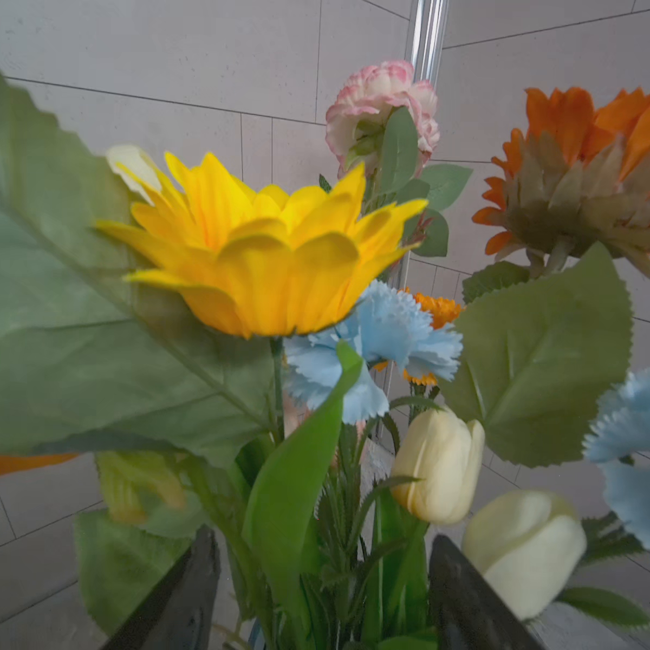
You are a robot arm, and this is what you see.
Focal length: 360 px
**Question:** Suppose both were swapped for identical balls at the same spots. Which ball would appear tinier, the pink carnation at (380, 89) or the orange gerbera at (615, 177)?
**Answer:** the pink carnation

**Question:** If a pointer landed on the pink carnation at (380, 89) when it was meant for the orange gerbera at (615, 177), which direction would correct it, right or left?
**Answer:** right

**Question:** Sliding the orange gerbera at (615, 177) straight sideways in the image until it meets the pink carnation at (380, 89), which direction would it travel: left or right?
**Answer:** left

